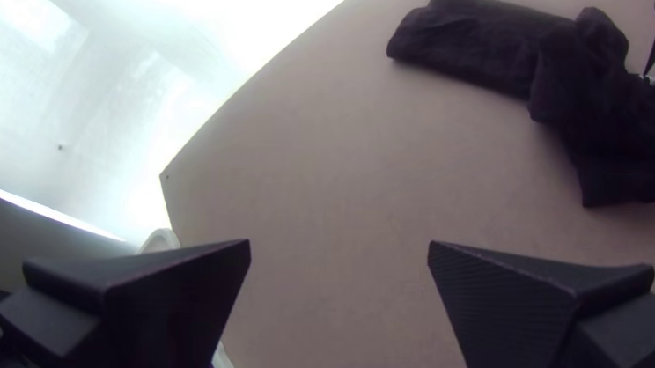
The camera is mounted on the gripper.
| depth of the spot at pixel column 124, row 84 | 46.8 cm |
| depth of the spot at pixel column 258, row 63 | 59.8 cm |
| depth of the spot at pixel column 493, row 321 | 6.5 cm |
| depth of the spot at pixel column 289, row 132 | 41.3 cm |
| depth of the spot at pixel column 273, row 193 | 39.1 cm |
| depth of the spot at pixel column 353, row 246 | 32.2 cm |
